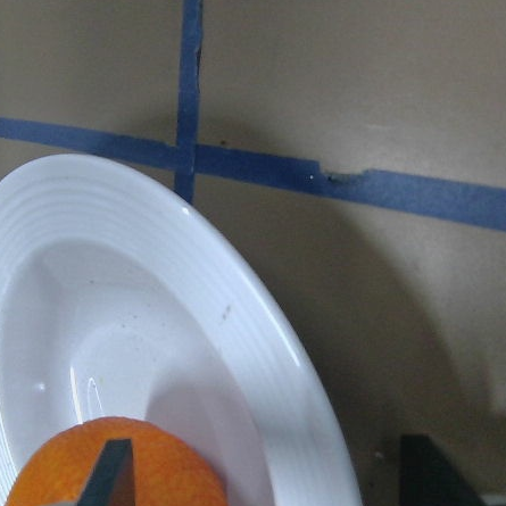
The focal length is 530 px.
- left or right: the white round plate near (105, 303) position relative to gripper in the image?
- left
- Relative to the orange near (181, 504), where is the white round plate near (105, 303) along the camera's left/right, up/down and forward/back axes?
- left 35 mm, up 59 mm and forward 47 mm
